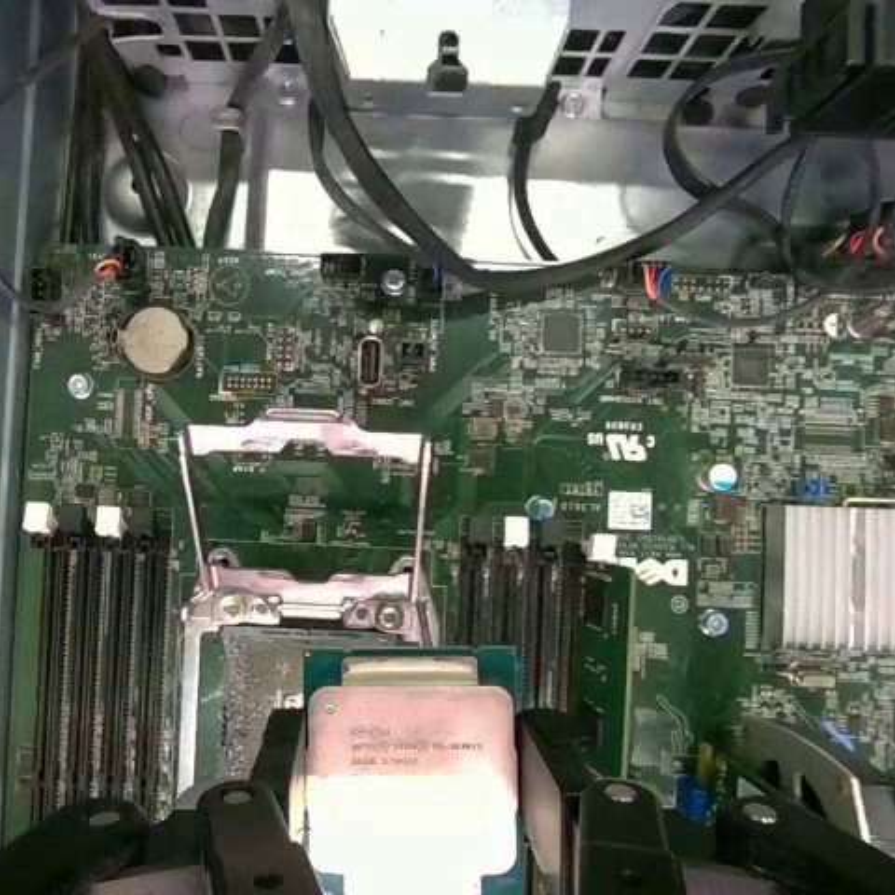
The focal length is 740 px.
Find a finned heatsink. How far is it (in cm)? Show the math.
Pixel: (849, 577)
Edge pixels: (847, 651), (852, 506)
Apparent size = √((852 − 847)² + (651 − 506)²) = 145 px
Physical size ≈ 4.2 cm
Distance = focal length × physical size ÷ apparent size = 740 × 4.2 ÷ 145 = 21.4 cm
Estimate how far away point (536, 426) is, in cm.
22.4
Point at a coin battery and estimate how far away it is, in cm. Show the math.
Pixel: (159, 340)
Edge pixels: (130, 313), (185, 368)
Apparent size = √((185 − 130)² + (368 − 313)²) = 78 px
Physical size ≈ 2.3 cm
Distance = focal length × physical size ÷ apparent size = 740 × 2.3 ÷ 78 = 21.8 cm
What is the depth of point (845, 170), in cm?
23.6
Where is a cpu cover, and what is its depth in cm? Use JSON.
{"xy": [265, 437], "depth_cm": 22.2}
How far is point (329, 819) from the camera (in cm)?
14.9
